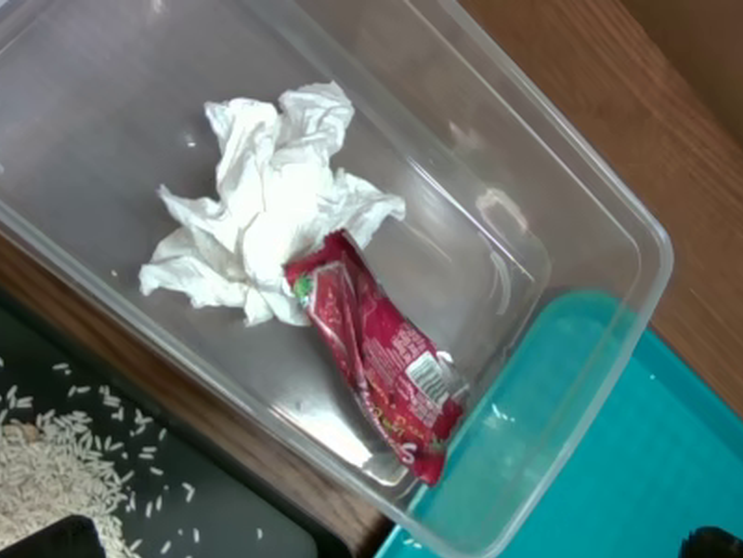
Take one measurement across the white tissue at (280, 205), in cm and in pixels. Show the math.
Real size ≈ 12.5 cm
Edges: (248, 322), (315, 84)
Size in the image = √((315 − 248)² + (322 − 84)²) = 247 px
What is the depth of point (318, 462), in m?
0.296
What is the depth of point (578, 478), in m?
0.386
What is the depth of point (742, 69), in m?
0.418
